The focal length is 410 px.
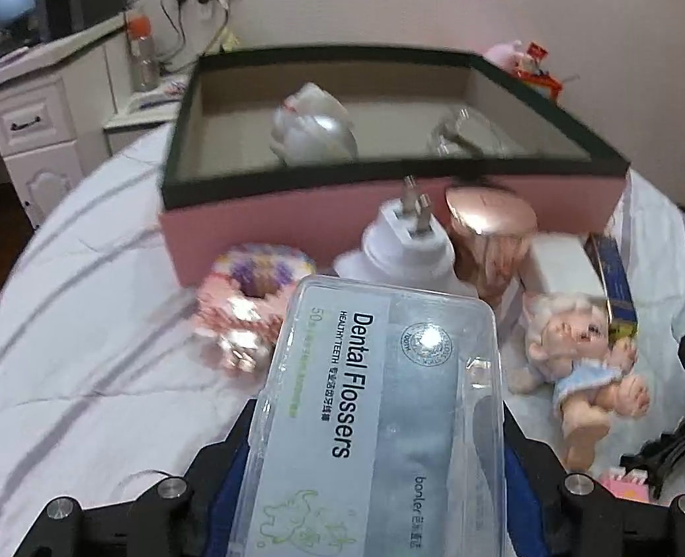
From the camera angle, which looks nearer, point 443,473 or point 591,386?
point 443,473

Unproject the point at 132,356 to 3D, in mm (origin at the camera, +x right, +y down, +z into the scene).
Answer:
(-95, 33, 163)

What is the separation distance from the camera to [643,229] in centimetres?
26.2

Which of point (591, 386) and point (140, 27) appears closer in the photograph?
point (591, 386)

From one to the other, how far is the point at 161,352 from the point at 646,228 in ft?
1.149

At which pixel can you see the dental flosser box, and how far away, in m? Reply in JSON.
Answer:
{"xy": [374, 448], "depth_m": 0.084}

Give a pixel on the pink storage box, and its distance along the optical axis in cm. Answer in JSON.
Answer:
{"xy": [381, 131], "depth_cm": 32.5}

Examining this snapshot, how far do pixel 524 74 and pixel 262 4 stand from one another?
902 millimetres

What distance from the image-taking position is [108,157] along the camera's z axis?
3.495 feet

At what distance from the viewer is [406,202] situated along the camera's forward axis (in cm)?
15.9

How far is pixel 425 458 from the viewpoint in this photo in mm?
84

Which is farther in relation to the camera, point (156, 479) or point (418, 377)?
point (156, 479)

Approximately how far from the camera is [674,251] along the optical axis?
24.6cm

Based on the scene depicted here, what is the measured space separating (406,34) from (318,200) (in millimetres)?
1325

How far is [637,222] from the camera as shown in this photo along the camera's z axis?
267 millimetres

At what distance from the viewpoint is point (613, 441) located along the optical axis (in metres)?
0.143

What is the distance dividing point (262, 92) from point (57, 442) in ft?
1.080

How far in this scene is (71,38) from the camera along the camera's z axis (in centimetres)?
77.3

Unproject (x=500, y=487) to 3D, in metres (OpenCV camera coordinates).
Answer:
(0.036, 0.049, 0.081)
